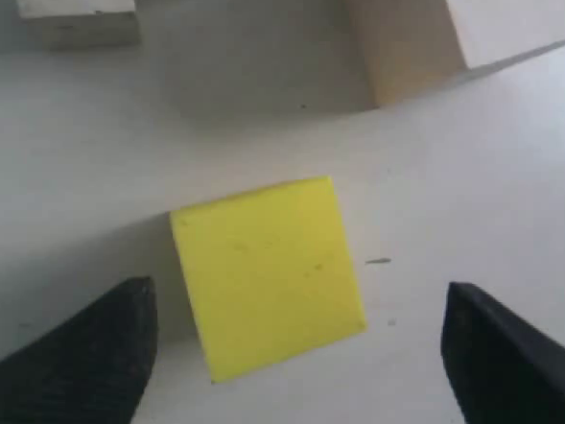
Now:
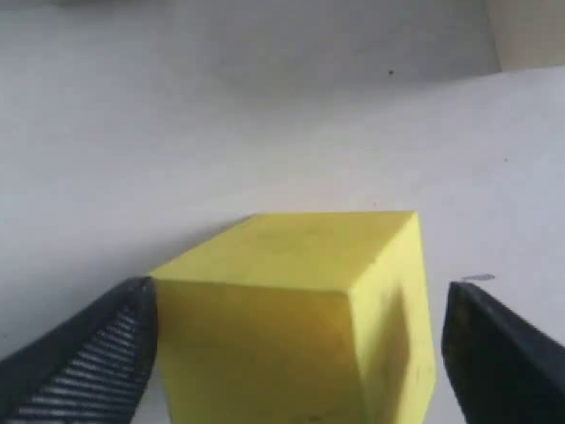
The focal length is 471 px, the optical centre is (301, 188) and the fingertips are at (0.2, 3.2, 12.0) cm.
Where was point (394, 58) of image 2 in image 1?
[304, 96]
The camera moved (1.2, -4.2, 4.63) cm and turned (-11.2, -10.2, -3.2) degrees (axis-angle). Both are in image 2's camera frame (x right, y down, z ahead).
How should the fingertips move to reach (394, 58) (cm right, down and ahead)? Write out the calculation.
Match in image 1: (304, 96)
Lens distortion: small
Corrected for the turn = (304, 96) rotated by (11.2, 10.2, 3.2) degrees = (400, -5)
Shift in y = -5 - 58 = -63 px
Pixels from centre = -5 - 188 = -193 px
Depth = (focal length × move down - pixels from centre × move ahead) / shift = (471 × (-4.2) - (-193) × 4.63) / (-63) = (-1978.2 - (-893.59)) / (-63) = -1084.61 / (-63) = 17.2 cm
Right of the camera = (x - centre x) × depth / focal length = (394 - 301) × 17.2 / 471 = 3.4 cm
Down from the camera = (y - centre y) × depth / focal length = (58 - 188) × 17.2 / 471 = -4.7 cm
Offset = (right, down, depth) - fingertips = (3.4, -4.7, 17.2) - (0.2, 3.2, 12.0) = (3.2, -7.9, 5.2) cm
Between the fingers? no
